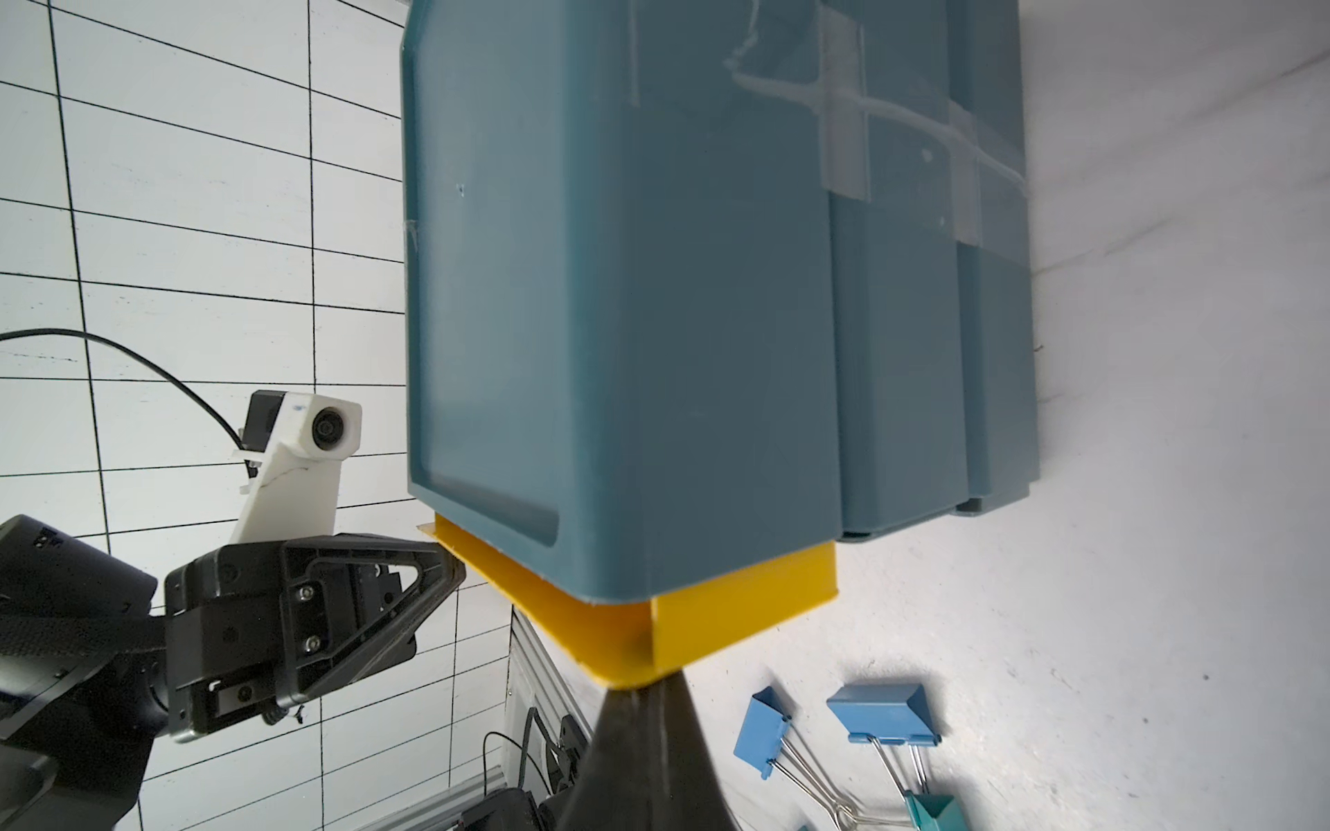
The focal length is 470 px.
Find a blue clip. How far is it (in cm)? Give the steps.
Position in the image: (884, 711)
Edge pixels: (835, 715), (930, 715)
Span in the image = 930 - 835 = 95 px
True span ≈ 5.0 cm
Depth = focal length · true span / span in the image = 470 · 5.0 / 95 = 24.7 cm
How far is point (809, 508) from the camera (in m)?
0.103
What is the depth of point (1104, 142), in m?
0.187
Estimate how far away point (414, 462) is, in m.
0.216
